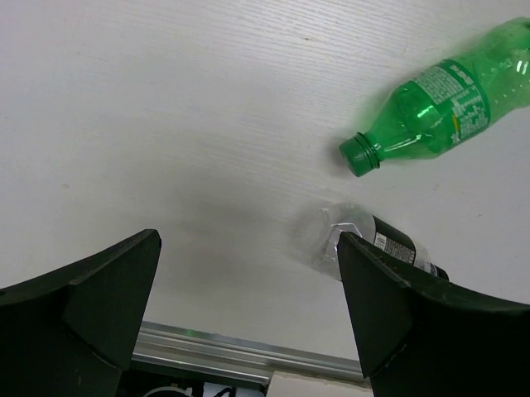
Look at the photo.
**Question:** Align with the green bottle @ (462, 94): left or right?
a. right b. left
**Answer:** a.

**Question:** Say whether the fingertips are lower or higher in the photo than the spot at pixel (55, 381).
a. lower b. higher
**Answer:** b.

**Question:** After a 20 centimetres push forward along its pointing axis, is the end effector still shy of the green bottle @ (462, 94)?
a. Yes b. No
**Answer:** b.

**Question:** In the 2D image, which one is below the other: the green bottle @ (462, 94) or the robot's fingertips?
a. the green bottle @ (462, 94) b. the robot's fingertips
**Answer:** b.

